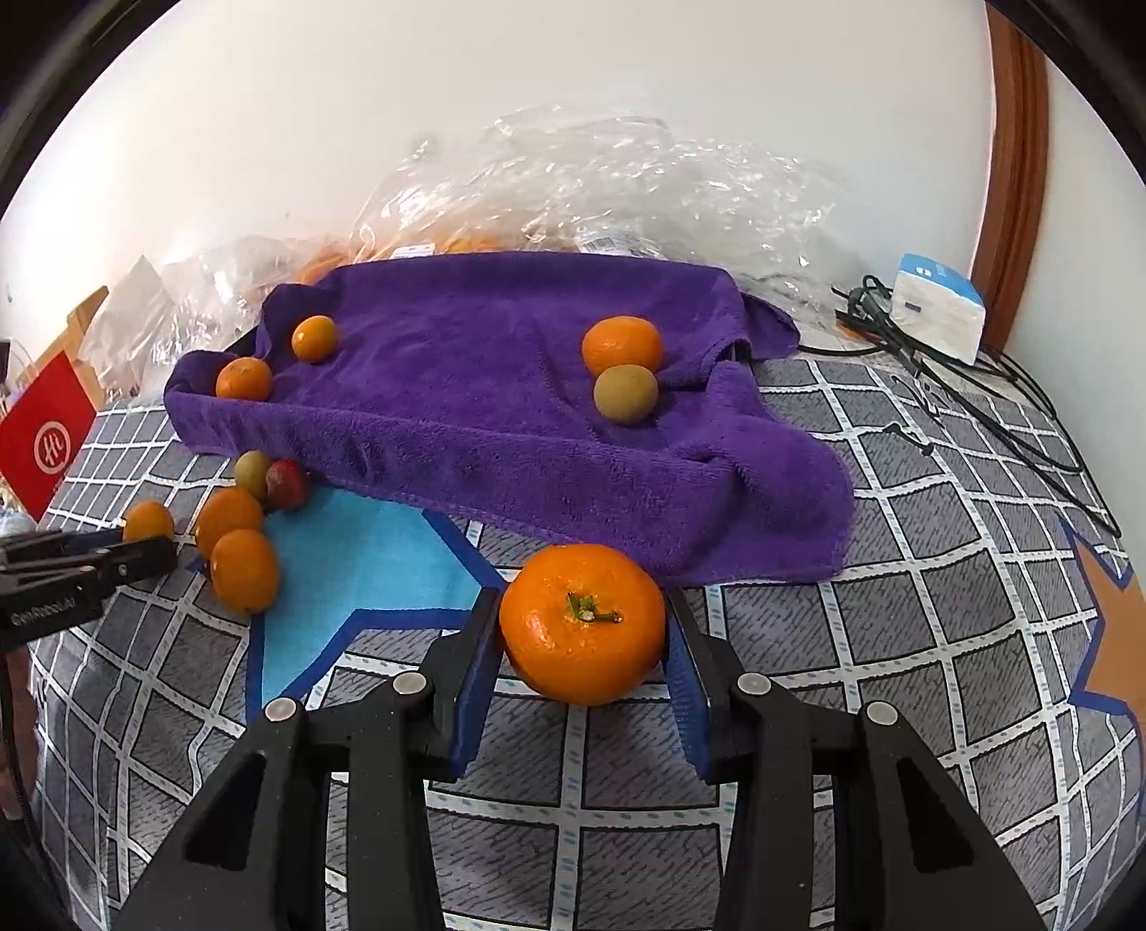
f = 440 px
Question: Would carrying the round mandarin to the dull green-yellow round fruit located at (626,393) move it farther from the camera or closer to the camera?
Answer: farther

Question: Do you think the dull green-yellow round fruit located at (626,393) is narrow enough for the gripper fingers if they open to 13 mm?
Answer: no

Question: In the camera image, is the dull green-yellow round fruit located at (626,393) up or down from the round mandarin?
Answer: up

